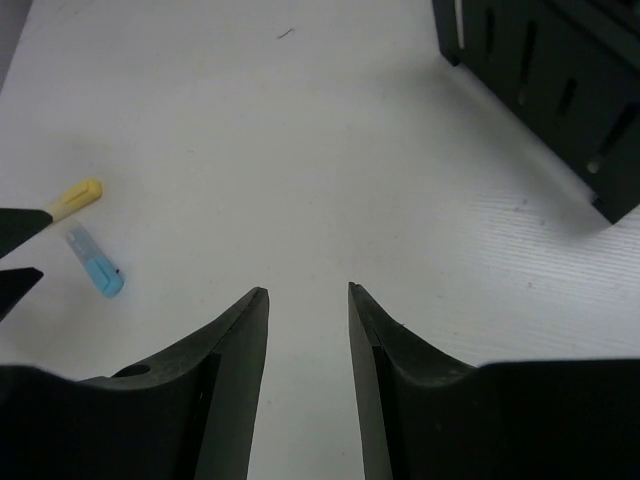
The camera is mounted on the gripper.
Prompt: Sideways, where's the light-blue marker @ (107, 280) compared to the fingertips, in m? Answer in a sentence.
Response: Measured left/right from the fingertips, the light-blue marker @ (107, 280) sits 0.211 m left.

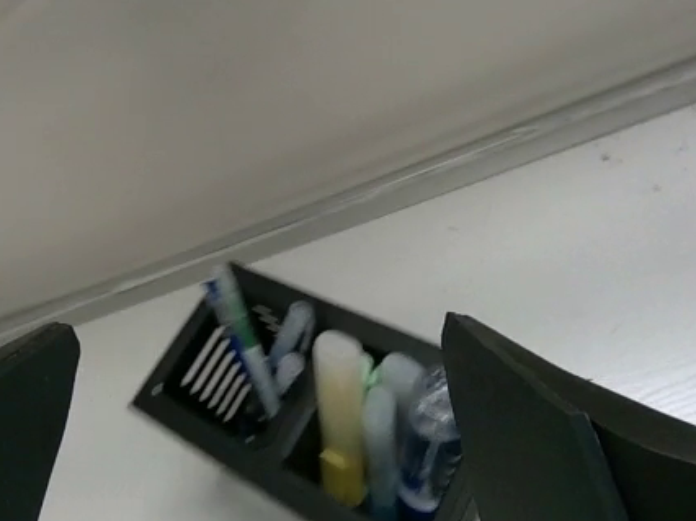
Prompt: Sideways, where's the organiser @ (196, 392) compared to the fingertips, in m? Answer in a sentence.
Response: Measured left/right from the fingertips, the organiser @ (196, 392) sits 0.045 m left.

